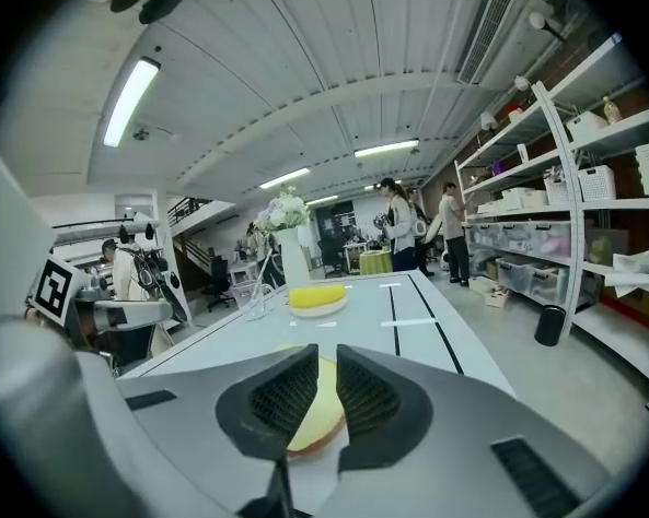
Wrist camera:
Distance from point [338, 248] to point [358, 120]? [centimetres] Roughly is fine. Spell it out.
Two hundred ninety-one centimetres

distance from camera to point [436, 252]? [centimetres] Roughly is fine. Spell it out.
Four hundred forty-five centimetres

How far do you reckon point [188, 183] is from point [261, 144]? [centimetres] Roughly is fine. Spell it out.
One hundred seventy-seven centimetres

Measure point [436, 252] to point [360, 304], straight line. [centimetres] Roughly is fine. Spell it out.
Five hundred twenty-two centimetres

Looking at this photo, what's the depth of point [338, 248]? [centimetres] Roughly is fine. Spell it out.
Four hundred thirty-three centimetres

Please tell me the depth of point [177, 286] as seen from the camera. [centimetres] Roughly is fine. Spell it out.
Two hundred twenty-eight centimetres

